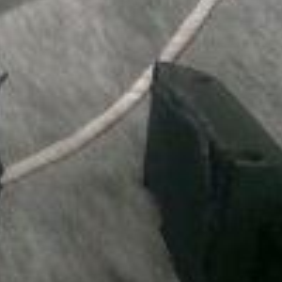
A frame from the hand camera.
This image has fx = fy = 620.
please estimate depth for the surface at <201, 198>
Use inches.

3.4 inches.

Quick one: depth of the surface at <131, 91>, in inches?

5.2 inches.

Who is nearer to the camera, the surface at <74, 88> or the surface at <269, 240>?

The surface at <269, 240>.

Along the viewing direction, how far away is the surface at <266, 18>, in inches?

5.5 inches.

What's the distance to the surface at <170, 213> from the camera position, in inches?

3.9 inches.

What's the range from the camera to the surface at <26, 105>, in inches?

5.1 inches.

